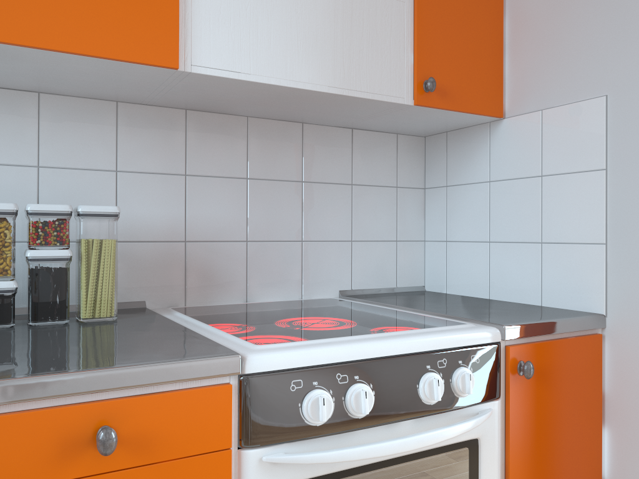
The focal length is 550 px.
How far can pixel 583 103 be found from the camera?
1.44 m

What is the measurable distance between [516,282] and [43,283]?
1258 mm

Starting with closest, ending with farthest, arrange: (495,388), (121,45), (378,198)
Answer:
(121,45), (495,388), (378,198)

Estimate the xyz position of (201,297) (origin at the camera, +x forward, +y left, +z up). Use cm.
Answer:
(157, 29, -18)

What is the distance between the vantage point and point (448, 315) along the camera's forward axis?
1.36 m

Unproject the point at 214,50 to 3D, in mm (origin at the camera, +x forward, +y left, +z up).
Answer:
(1228, 197, 405)

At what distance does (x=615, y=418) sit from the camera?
53.7 inches

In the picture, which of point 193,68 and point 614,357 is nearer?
point 193,68

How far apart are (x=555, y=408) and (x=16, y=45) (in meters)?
1.38

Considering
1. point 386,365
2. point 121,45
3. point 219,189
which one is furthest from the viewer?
point 219,189

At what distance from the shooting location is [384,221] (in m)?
1.89

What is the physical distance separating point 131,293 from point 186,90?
21.9 inches

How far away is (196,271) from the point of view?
1567mm

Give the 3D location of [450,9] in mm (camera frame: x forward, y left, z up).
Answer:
(1551, -413, 629)

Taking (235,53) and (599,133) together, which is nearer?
(235,53)

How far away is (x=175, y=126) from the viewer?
1536 mm

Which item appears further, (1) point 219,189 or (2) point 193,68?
(1) point 219,189

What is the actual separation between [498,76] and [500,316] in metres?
0.74

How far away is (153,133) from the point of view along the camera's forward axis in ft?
4.95

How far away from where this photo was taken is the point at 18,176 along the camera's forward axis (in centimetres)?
135

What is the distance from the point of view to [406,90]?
149cm

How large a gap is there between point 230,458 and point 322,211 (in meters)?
0.99

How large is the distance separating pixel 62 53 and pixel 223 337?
0.64m
